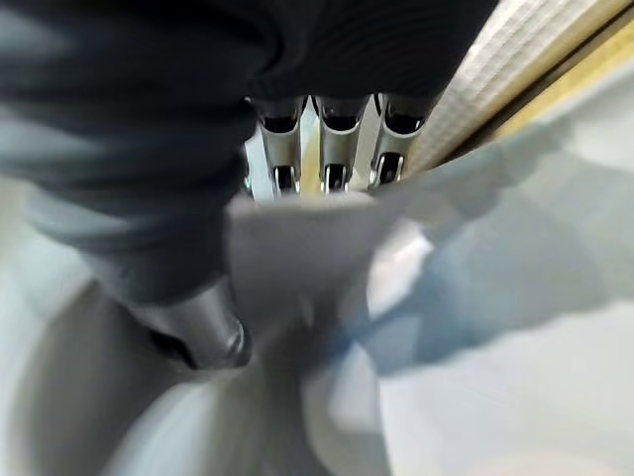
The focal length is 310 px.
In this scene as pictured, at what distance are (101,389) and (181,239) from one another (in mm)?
54

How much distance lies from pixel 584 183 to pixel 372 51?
0.145 metres

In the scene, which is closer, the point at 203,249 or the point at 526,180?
the point at 203,249

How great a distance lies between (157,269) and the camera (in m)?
0.074

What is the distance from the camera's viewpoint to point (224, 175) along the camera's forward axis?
6.8 cm

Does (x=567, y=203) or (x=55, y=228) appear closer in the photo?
(x=55, y=228)

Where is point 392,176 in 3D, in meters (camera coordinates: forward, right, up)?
(0.143, 0.041, 0.035)

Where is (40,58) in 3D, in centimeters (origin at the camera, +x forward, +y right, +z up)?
(3.9, -3.3, 2.5)

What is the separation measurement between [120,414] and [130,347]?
2.0 cm

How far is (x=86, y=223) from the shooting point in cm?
6.1

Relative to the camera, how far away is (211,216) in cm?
7.2

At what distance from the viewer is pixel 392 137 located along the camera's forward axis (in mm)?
122

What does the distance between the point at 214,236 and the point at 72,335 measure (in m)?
0.049

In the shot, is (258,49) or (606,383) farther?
(606,383)

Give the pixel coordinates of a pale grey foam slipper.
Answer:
(327, 258)

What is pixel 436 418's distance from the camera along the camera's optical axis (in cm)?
14.8

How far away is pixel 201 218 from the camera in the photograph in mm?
70

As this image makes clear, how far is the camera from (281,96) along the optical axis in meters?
0.076
